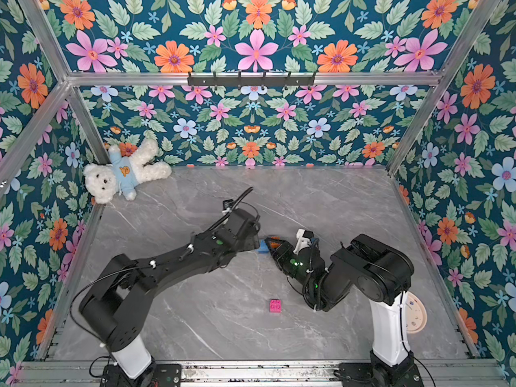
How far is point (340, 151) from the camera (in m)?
1.20
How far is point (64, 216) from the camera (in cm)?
98.8
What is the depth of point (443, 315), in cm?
86.1
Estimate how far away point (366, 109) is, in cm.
105.7
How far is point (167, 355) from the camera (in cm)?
79.6
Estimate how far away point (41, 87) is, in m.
0.87
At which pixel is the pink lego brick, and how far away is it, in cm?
(276, 305), 85.8 cm
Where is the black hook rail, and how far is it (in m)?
(263, 81), 0.931 m
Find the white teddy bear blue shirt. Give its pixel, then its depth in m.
(120, 175), 1.099 m
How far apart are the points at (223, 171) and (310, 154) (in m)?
0.37
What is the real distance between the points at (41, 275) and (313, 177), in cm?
99.5
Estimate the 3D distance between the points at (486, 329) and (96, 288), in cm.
99.0
